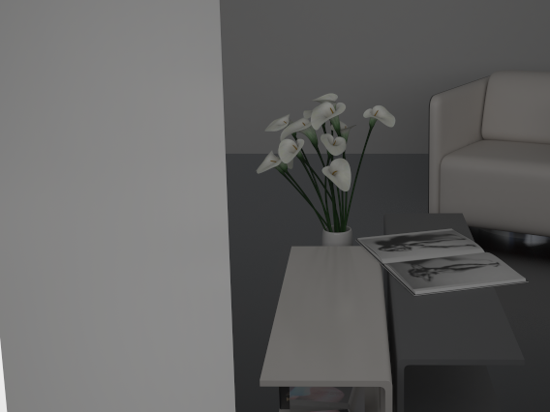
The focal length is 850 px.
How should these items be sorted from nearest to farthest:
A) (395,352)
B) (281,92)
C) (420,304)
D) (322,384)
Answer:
1. (322,384)
2. (395,352)
3. (420,304)
4. (281,92)

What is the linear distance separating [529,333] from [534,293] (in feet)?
1.25

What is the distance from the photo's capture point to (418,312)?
2298 mm

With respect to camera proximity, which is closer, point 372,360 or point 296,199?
point 372,360

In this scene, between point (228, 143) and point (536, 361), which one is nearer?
point (536, 361)

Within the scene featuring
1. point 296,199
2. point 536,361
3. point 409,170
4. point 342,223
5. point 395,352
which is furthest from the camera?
point 409,170

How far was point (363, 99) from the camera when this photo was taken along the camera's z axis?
5.74m

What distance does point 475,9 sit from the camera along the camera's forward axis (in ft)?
18.0

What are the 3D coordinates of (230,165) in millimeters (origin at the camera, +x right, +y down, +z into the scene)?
(-285, -264, 5584)

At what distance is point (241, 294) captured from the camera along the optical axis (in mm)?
3351

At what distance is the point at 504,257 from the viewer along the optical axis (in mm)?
3656

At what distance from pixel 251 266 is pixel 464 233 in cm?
105

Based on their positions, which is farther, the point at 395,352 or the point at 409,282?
the point at 409,282

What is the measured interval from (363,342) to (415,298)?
330 millimetres

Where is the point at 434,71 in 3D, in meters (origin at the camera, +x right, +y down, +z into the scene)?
(1.07, -0.91, 5.63)

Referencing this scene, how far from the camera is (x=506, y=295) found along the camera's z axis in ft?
10.6

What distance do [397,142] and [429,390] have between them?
11.3ft

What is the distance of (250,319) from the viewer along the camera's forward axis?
311 cm

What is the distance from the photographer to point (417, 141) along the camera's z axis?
18.9 feet

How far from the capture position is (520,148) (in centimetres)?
404

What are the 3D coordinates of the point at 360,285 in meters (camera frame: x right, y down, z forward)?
(0.25, 0.23, 2.51)

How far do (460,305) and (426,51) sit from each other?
3.55 metres

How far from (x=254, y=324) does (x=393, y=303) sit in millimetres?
809
